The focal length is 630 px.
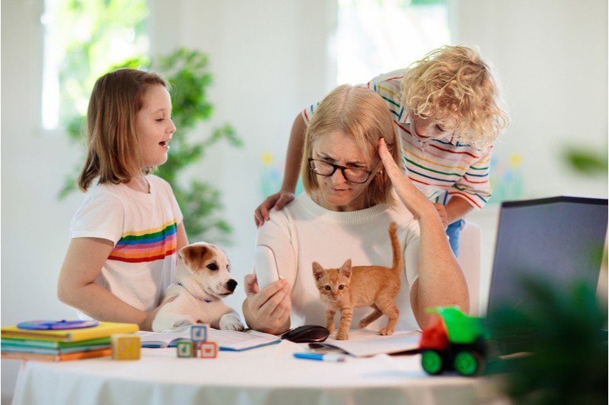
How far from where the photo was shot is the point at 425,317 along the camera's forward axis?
63.8 inches

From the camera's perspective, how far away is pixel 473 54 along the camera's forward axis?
198 cm

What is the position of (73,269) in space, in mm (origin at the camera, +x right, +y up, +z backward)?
(-598, -173, -1642)

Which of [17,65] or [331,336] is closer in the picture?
[331,336]

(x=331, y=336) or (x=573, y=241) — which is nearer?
(x=573, y=241)

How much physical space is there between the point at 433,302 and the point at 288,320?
0.36 m

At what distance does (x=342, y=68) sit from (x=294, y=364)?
12.4 ft

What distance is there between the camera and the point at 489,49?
4445 millimetres

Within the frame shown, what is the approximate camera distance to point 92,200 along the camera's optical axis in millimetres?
1745

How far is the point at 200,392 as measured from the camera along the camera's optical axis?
960mm

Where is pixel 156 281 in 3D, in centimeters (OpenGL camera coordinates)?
(-43, -23, -183)

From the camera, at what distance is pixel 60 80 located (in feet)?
15.7

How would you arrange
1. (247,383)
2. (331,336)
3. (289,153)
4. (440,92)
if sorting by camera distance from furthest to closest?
1. (289,153)
2. (440,92)
3. (331,336)
4. (247,383)

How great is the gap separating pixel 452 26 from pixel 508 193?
1.25 metres

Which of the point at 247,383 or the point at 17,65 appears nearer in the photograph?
the point at 247,383

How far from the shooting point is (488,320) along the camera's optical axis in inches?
19.8

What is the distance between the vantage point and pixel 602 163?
1.26 feet

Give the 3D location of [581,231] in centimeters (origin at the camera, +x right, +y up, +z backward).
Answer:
(53, -6, -121)

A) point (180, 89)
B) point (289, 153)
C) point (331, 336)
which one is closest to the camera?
point (331, 336)

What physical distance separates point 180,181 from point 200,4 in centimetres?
132

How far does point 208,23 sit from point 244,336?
370cm

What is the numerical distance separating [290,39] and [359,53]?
519 mm

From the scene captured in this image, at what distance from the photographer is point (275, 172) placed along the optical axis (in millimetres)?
4621
